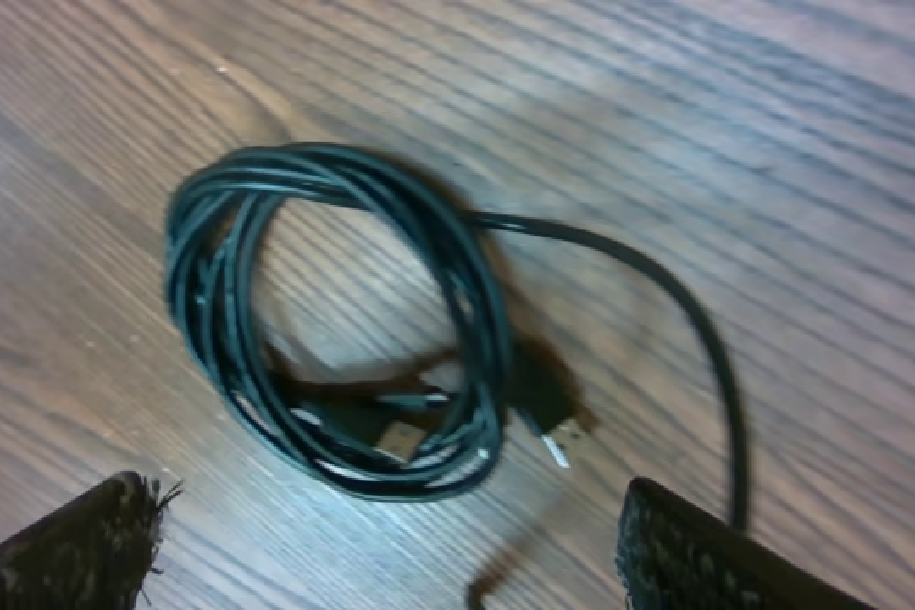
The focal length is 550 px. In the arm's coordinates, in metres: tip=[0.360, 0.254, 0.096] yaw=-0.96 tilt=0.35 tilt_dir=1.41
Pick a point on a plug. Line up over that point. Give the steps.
Plug: at (541, 388)
Spot straight below the gripper: (461, 366)
Gap right in the picture ≈ 0.025 m
Gap up in the picture ≈ -0.010 m
Picture right, in the arm's axes = (cos(yaw), sin(yaw)) = (cos(-0.96), sin(-0.96)) = (0.574, -0.819)
Picture up, in the arm's axes = (-sin(yaw), cos(yaw)) = (0.819, 0.574)
Move = gap right * picture right + gap up * picture up = 0.025 * (0.574, -0.819) + (-0.010) * (0.819, 0.574) = (0.006, -0.026) m
Target = tip + move = (0.360, 0.254) + (0.006, -0.026) = (0.366, 0.228) m
Distance to move = sqrt(0.006^2 + (-0.026)^2) = 0.027 m
Lined up to begin with (within 0.02 m)? 0.027 >= 0.02, so no
